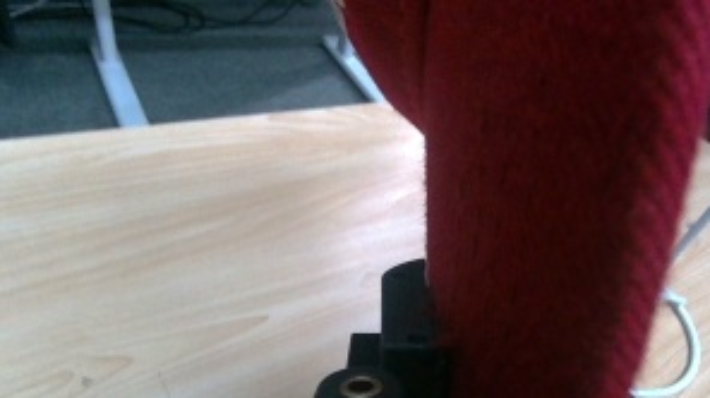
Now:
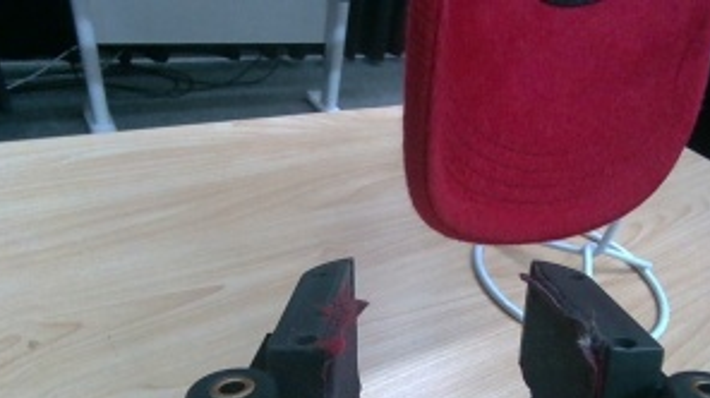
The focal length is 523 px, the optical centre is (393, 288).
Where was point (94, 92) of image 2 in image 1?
[104, 31]
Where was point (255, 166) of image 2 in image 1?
[293, 171]
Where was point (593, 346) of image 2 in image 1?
on the gripper
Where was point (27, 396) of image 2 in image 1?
out of view
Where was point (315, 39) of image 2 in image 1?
out of view
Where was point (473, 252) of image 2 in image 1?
hidden
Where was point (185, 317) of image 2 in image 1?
[233, 352]
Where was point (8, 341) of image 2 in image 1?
[62, 378]
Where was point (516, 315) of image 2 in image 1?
hidden
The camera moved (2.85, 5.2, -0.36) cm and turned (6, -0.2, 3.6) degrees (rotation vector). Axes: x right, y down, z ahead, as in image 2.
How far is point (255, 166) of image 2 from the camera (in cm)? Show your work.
Match in image 1: (293, 171)
Lens distortion: small
Without the rotation = (293, 171) rotated by (-6, 0.2, -3.6) degrees = (291, 234)
Disparity in y = 234 - 166 = 68 px
Pixels from centre = 234 - 288 = -54 px
Depth = (focal length * move down - pixels from centre * move ahead) / disparity = (523 * 5.2 - (-54) * (-0.36)) / 68 = (2719.6 - 19.44) / 68 = 2700.16 / 68 = 39.7 cm
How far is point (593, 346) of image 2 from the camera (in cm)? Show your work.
Match in image 1: it moves with the camera, so can't triangulate
Estimated depth: about 7.7 cm
